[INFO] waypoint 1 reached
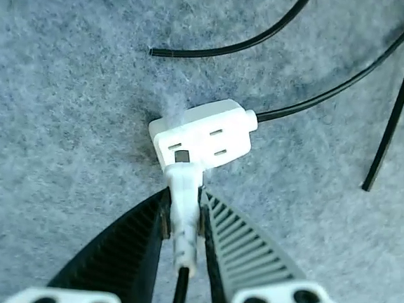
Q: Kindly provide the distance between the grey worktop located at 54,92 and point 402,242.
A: around 289 millimeters
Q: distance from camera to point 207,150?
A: around 163 millimeters
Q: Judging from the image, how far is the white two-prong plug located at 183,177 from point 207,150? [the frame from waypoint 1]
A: around 35 millimeters
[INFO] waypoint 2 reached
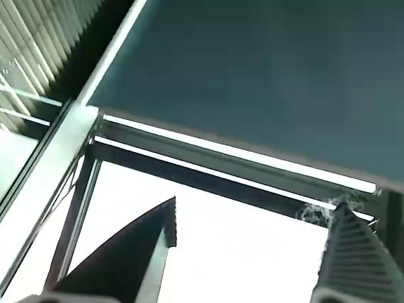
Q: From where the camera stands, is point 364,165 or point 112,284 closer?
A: point 112,284
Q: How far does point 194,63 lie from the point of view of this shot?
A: around 785 millimeters
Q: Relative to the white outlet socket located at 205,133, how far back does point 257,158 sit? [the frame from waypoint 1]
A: around 39 millimeters
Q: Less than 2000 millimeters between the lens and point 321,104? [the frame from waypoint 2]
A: yes
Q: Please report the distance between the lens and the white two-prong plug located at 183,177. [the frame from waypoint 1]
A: around 131 millimeters
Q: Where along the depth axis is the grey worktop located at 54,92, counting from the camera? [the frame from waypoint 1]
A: around 151 millimeters
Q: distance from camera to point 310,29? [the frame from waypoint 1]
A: around 176 millimeters
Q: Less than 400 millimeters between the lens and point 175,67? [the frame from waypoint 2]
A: no
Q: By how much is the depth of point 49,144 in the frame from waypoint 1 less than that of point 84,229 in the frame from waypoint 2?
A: 680 millimeters
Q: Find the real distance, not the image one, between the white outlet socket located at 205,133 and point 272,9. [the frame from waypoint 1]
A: around 73 millimeters
